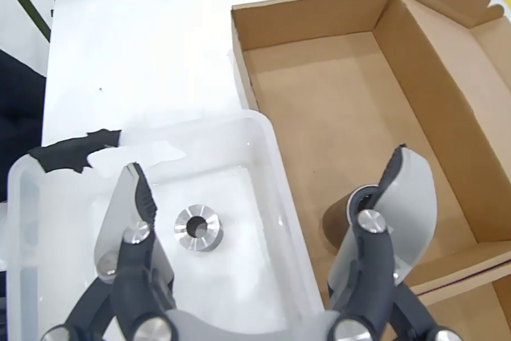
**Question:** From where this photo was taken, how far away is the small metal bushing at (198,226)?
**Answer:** About 23.4 cm

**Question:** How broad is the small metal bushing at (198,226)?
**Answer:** About 4.0 cm

